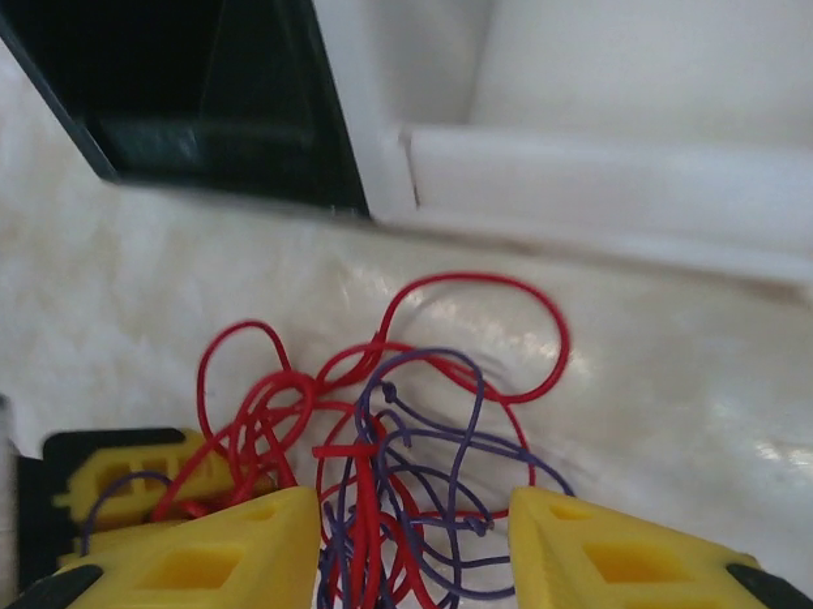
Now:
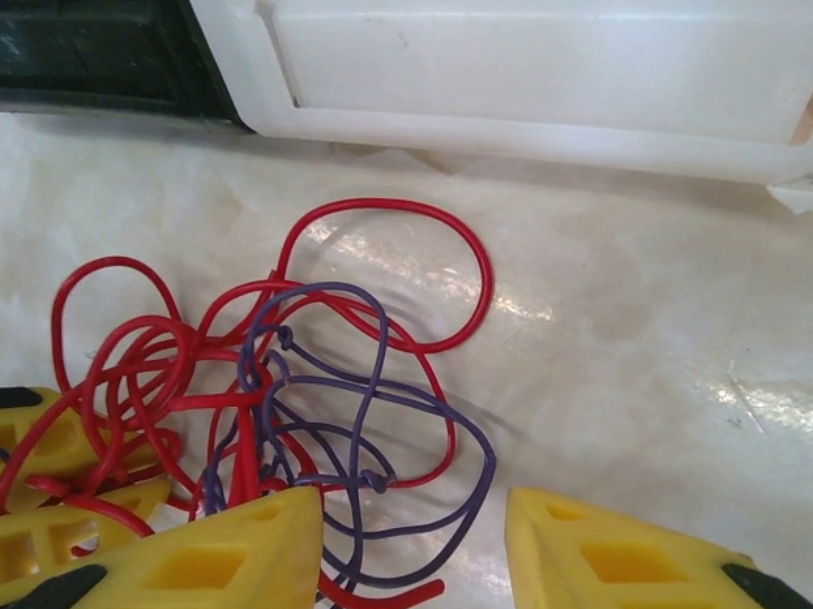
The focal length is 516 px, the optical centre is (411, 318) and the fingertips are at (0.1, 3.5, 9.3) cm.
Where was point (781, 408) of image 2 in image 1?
out of view
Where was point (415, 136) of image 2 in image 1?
[513, 232]
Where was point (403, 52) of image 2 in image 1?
[513, 178]
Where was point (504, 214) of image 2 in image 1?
[578, 291]
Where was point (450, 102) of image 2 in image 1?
[544, 212]
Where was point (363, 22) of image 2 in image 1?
[483, 155]
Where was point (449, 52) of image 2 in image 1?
[549, 180]
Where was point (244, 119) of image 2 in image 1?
[372, 214]
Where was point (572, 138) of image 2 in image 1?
[640, 244]
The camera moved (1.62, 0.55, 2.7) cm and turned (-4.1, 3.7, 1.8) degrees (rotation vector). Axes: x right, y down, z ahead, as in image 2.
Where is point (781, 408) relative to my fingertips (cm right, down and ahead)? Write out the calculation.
Match in image 1: out of view, so can't triangulate
Depth by eye ≈ 10.7 cm
Right of the camera = (x - centre x) * depth / focal length = (781 - 411) * 10.7 / 516 = 7.7 cm
Down from the camera = (y - centre y) * depth / focal length = (408 - 318) * 10.7 / 516 = 1.9 cm
From the fingertips = (right, down, depth) - fingertips = (7.7, 1.9, 10.7) - (0.1, 3.5, 9.3) = (7.6, -1.6, 1.4) cm
Would the fingertips close on that exact spot? no
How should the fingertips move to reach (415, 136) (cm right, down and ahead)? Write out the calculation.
Match in image 1: (513, 232)
Lens distortion: small
Corrected for the turn = (513, 232) rotated by (4.1, -3.7, -1.8) degrees = (477, 192)
Parallax in x = 477 - 415 = 62 px
Pixels from centre = 477 - 411 = 66 px
Depth = (focal length * move right - pixels from centre * move ahead) / parallax = (516 * 1.62 - 66 * 2.7) / 62 = (835.92 - 178.2) / 62 = 657.72 / 62 = 10.6 cm
Right of the camera = (x - centre x) * depth / focal length = (415 - 411) * 10.6 / 516 = 0.1 cm
Down from the camera = (y - centre y) * depth / focal length = (136 - 318) * 10.6 / 516 = -3.7 cm
From the fingertips = (right, down, depth) - fingertips = (0.1, -3.7, 10.6) - (0.1, 3.5, 9.3) = (0.0, -7.2, 1.3) cm
Would the fingertips close on that exact spot? no
